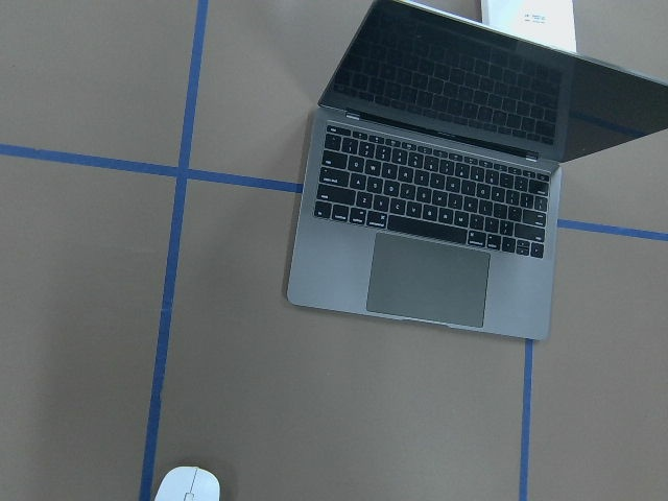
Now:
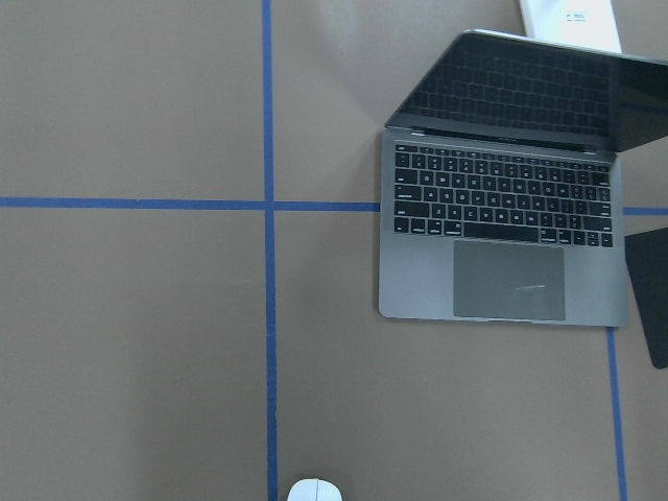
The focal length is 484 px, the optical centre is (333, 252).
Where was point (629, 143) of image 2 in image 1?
[572, 153]
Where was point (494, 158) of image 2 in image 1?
[430, 152]
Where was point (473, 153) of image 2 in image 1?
[408, 145]
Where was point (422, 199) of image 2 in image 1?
[348, 186]
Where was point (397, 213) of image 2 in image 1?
[319, 197]
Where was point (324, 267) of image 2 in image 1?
[234, 245]
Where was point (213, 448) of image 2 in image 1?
[88, 423]
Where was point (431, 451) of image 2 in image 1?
[325, 449]
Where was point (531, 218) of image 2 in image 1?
[461, 219]
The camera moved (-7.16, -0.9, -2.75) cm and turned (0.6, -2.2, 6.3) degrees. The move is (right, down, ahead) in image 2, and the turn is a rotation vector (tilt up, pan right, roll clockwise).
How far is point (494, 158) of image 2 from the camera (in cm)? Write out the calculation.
Match in image 1: (430, 152)
Lens distortion: small
Corrected for the turn = (430, 152) rotated by (-0.6, 2.2, -6.3) degrees = (438, 145)
Disparity in x = 438 - 494 = -56 px
Pixels from centre = 438 - 333 = 105 px
Depth = (focal length * move right - pixels from centre * move ahead) / disparity = (484 * (-7.16) - 105 * (-2.75)) / (-56) = (-3465.44 - (-288.75)) / (-56) = -3176.69 / (-56) = 56.7 cm
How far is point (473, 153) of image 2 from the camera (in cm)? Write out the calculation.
Match in image 1: (408, 145)
Lens distortion: small
Corrected for the turn = (408, 145) rotated by (-0.6, 2.2, -6.3) degrees = (415, 141)
Disparity in x = 415 - 473 = -58 px
Pixels from centre = 415 - 333 = 82 px
Depth = (focal length * move right - pixels from centre * move ahead) / disparity = (484 * (-7.16) - 82 * (-2.75)) / (-58) = (-3465.44 - (-225.5)) / (-58) = -3239.94 / (-58) = 55.9 cm
